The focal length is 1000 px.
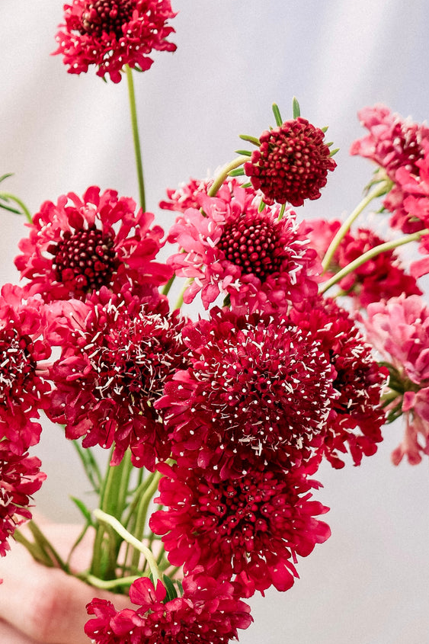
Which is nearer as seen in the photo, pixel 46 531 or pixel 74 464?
pixel 46 531

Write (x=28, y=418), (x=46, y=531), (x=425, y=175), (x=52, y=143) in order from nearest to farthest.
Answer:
1. (x=28, y=418)
2. (x=425, y=175)
3. (x=46, y=531)
4. (x=52, y=143)

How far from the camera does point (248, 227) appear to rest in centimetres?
37

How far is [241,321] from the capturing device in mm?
364

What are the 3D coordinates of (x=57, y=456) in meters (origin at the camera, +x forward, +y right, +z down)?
(0.75, -0.12, 0.10)

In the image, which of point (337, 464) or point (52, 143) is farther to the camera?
point (52, 143)

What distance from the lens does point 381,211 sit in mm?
474

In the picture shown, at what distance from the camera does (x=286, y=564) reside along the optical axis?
37 cm

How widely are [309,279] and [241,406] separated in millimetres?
71

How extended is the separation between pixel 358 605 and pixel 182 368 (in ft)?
1.87

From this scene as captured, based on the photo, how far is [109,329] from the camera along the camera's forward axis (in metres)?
0.35

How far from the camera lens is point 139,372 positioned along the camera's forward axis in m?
0.35

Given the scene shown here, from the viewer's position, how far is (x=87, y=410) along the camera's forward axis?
357 mm

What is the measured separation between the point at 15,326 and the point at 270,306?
3.6 inches

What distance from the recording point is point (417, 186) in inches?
16.8

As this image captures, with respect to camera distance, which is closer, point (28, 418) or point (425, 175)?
point (28, 418)

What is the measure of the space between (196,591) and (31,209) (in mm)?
458

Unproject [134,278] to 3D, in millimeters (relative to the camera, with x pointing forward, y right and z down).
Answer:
(381, -30, -16)

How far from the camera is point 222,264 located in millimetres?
370

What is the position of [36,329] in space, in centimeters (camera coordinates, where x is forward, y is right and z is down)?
(36, -6, 0)

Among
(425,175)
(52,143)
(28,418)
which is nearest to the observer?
(28,418)

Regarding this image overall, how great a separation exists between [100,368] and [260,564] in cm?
9

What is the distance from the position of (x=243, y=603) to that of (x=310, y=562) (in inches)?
18.2
